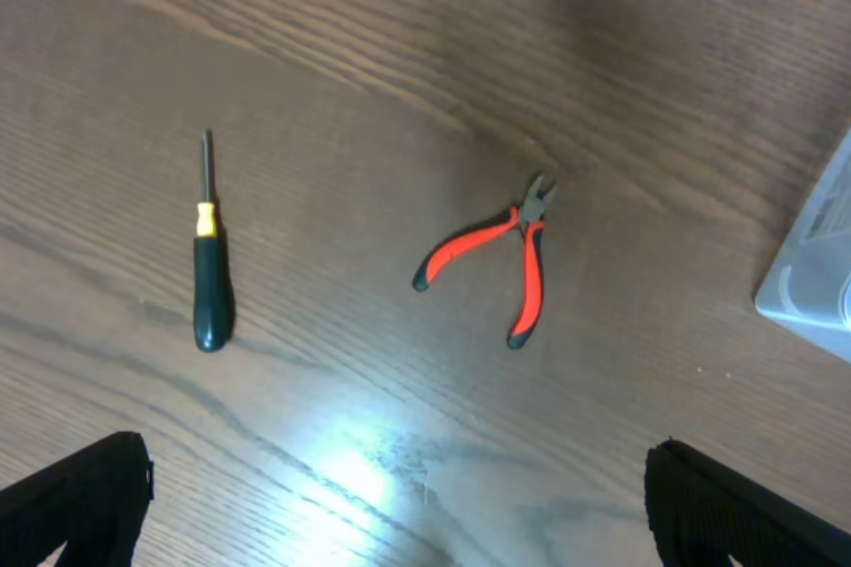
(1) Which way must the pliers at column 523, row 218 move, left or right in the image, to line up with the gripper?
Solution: left
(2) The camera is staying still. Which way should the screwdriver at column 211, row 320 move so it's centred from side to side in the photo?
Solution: right
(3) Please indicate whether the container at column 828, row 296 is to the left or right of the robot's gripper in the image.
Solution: right
